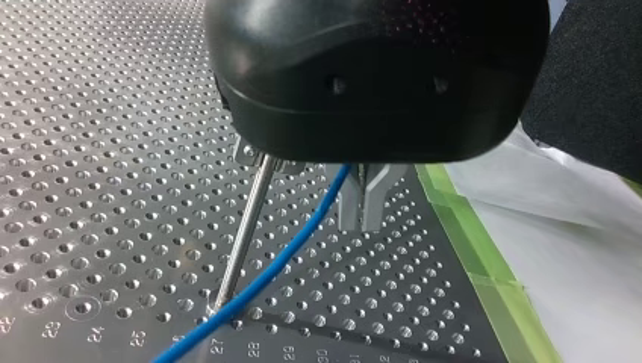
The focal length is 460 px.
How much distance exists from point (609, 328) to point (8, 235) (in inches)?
17.43

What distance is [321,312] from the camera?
0.290 m

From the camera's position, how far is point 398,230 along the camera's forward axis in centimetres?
39.0

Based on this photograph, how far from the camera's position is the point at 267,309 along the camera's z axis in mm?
277

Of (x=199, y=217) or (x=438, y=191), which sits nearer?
(x=199, y=217)

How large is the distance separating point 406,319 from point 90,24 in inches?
18.12

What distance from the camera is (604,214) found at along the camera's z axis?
0.595 m

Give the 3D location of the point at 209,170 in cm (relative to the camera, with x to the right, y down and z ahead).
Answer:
(-9.4, -2.1, 37.3)

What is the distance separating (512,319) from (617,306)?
0.142 m

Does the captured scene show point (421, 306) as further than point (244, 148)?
Yes

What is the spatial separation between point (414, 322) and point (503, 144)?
485mm

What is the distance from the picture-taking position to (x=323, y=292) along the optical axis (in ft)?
0.996

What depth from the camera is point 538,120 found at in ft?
2.637

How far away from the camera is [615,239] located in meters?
0.540

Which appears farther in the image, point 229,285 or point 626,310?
point 626,310

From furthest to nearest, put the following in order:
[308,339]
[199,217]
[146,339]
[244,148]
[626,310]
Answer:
[626,310] → [199,217] → [308,339] → [146,339] → [244,148]

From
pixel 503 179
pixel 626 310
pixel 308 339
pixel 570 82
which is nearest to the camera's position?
pixel 308 339

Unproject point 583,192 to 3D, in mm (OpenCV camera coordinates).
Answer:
(356, -4, 639)

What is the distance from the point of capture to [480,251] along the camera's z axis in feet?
1.335

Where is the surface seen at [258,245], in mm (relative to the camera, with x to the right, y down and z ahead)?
(-48, 35, 324)

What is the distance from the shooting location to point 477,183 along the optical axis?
525 millimetres

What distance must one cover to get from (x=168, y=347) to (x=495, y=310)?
23.8 cm

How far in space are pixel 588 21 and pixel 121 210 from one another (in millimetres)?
731
